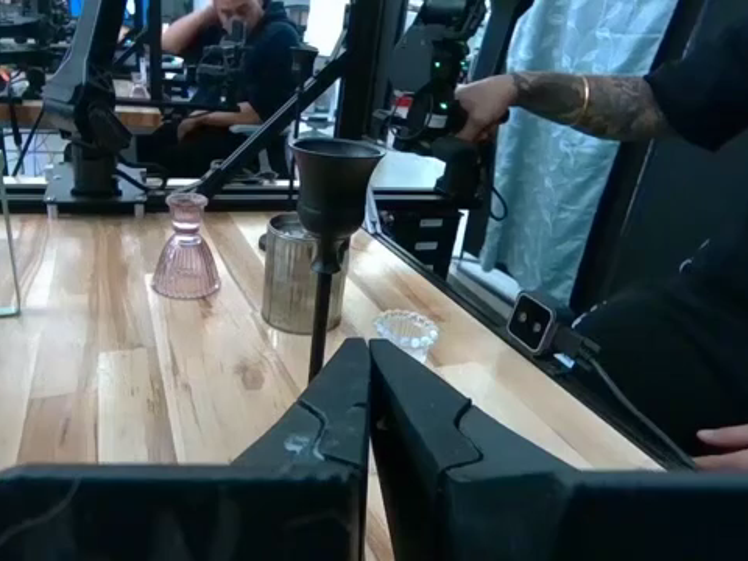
The approach depth from the fingertips to the metal tin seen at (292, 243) is about 33.3 centimetres.
In the left-right direction, the metal tin is displaced from the claw by 3.9 centimetres to the left.
